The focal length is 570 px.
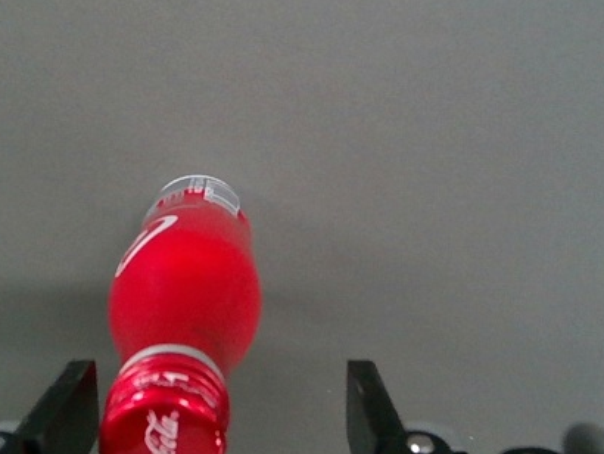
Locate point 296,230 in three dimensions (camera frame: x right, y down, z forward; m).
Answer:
(-0.003, 0.002, 0.302)

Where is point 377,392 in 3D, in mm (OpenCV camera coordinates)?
(16, 36, 128)

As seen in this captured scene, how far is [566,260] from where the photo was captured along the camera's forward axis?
33.2cm

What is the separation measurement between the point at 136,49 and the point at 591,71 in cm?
23.6

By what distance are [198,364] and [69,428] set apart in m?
0.03

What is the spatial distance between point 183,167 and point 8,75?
9.6 centimetres

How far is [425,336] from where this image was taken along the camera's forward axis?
0.33m

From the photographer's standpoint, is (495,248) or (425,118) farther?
(495,248)

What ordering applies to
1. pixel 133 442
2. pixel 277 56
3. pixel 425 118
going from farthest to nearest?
pixel 425 118, pixel 277 56, pixel 133 442

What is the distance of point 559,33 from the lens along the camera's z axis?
0.30 m

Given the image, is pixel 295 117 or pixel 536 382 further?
pixel 536 382

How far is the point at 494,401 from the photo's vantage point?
0.35 meters

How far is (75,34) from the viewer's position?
259 mm

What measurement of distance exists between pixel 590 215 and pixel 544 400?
4.41 inches

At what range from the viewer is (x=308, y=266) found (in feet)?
1.01

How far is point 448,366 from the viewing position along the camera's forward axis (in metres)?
0.34

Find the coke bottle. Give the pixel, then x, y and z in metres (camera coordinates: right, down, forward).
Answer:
(181, 335), at (-0.030, 0.027, 0.143)

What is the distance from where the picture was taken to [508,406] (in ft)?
1.15
